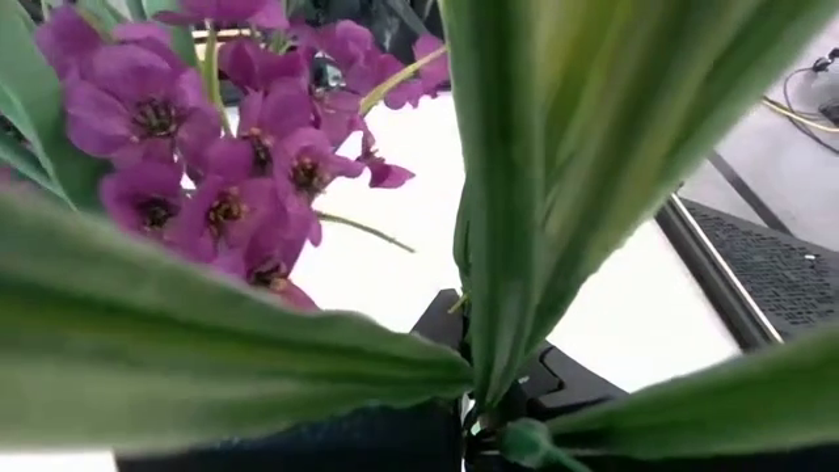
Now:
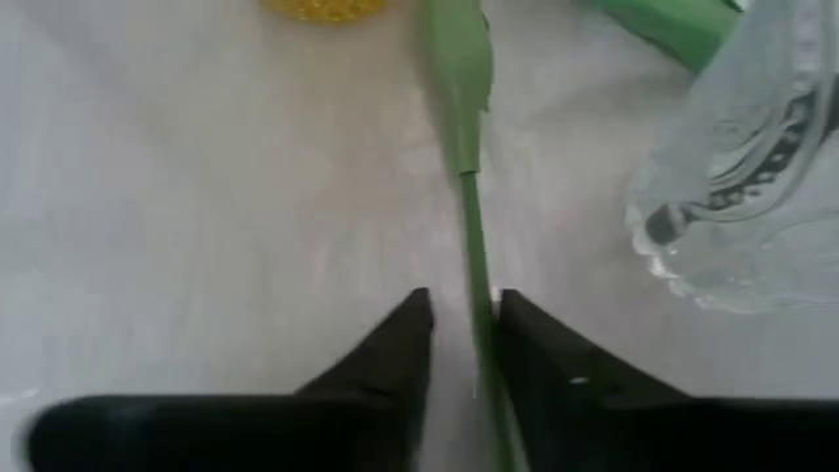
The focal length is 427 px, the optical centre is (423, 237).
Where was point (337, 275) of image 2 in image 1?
out of view
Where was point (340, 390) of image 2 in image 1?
on the gripper
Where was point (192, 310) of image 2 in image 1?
out of view
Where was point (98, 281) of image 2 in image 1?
out of view
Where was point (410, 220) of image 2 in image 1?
out of view
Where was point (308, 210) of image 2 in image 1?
out of view
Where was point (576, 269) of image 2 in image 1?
out of view
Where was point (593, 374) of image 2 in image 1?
on the gripper
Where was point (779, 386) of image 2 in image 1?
out of view
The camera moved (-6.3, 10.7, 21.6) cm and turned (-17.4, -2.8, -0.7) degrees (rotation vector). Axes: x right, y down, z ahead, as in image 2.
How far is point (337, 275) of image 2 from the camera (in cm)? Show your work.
In image 1: out of view, so can't triangulate
Depth: about 11.2 cm
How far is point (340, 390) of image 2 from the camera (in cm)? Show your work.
In image 1: it moves with the camera, so can't triangulate
Depth: about 5.8 cm
